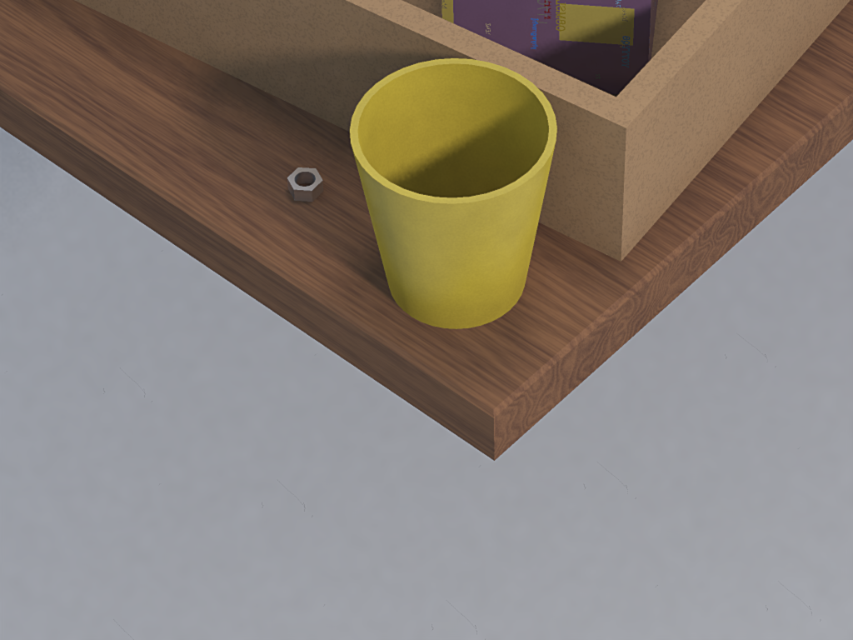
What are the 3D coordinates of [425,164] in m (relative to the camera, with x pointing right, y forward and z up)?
(-0.001, 1.143, 0.062)

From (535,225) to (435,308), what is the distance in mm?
52

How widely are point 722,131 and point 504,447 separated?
0.171 metres

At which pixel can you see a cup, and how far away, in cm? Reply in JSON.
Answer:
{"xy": [452, 155], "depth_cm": 114.3}

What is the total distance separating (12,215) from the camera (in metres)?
2.179

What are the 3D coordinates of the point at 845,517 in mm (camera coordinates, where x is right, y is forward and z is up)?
(287, 1968, -135)

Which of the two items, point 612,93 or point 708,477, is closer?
point 612,93

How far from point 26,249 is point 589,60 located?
102.3cm

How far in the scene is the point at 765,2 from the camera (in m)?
1.169

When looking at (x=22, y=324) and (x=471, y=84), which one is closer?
(x=471, y=84)

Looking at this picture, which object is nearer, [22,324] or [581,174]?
[581,174]

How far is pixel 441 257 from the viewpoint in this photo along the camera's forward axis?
109.4 centimetres

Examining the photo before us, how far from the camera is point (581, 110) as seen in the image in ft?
3.639

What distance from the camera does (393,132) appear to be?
112.3 centimetres

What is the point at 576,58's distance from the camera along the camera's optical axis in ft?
3.947

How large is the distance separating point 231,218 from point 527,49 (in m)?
0.144

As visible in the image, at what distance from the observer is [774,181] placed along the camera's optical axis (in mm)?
1197

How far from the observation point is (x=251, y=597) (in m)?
1.935
